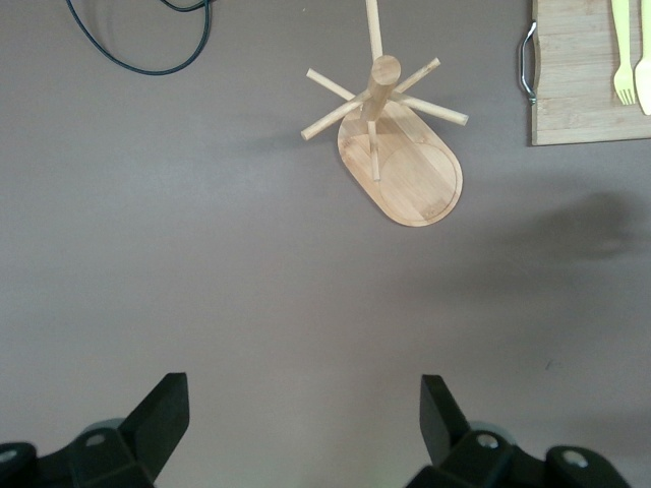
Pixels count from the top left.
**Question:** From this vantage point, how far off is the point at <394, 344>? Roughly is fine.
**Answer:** roughly 66 centimetres

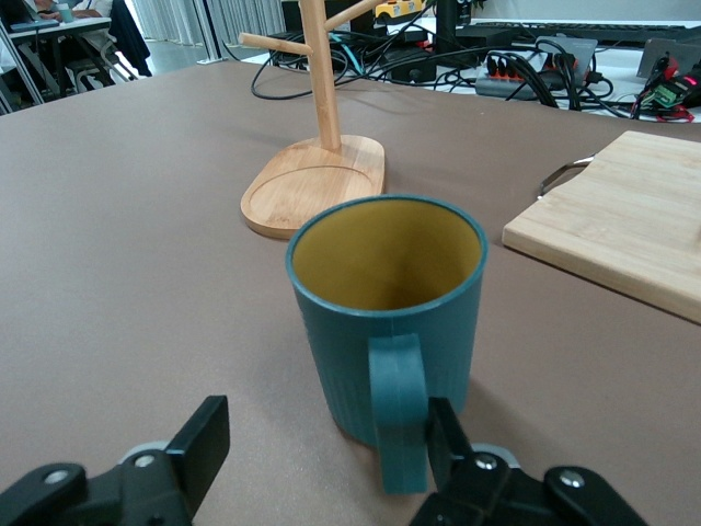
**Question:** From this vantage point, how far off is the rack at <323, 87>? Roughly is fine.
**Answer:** roughly 45 centimetres

